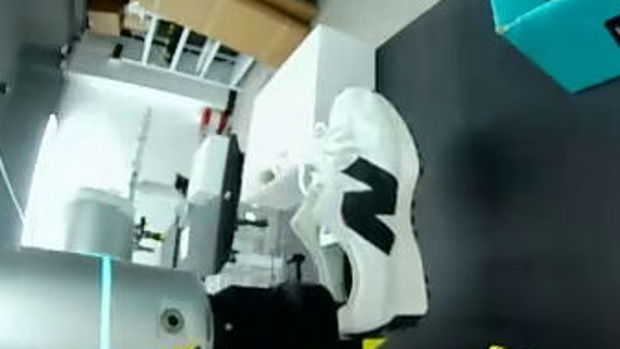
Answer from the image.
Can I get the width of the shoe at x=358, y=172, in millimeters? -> 126
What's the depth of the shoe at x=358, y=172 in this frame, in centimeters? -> 41
